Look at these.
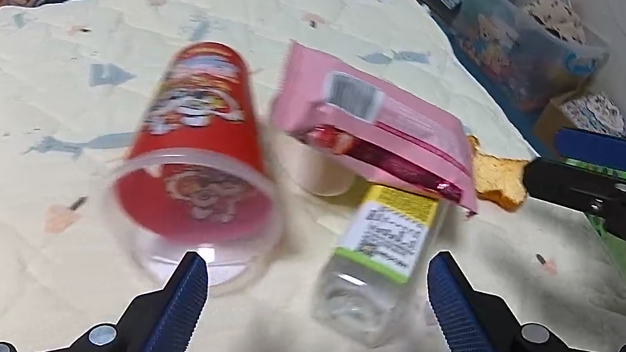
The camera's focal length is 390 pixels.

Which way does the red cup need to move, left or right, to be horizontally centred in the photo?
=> Right.
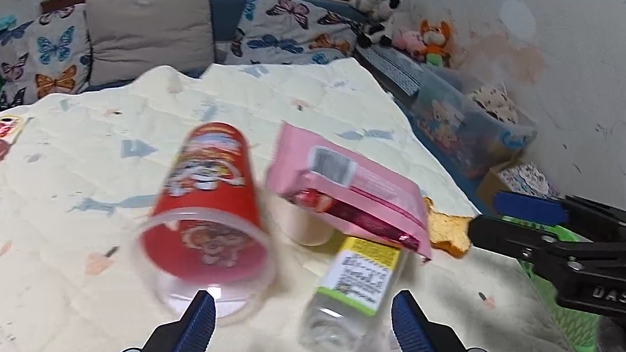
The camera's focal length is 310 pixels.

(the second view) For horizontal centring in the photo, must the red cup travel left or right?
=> Right.
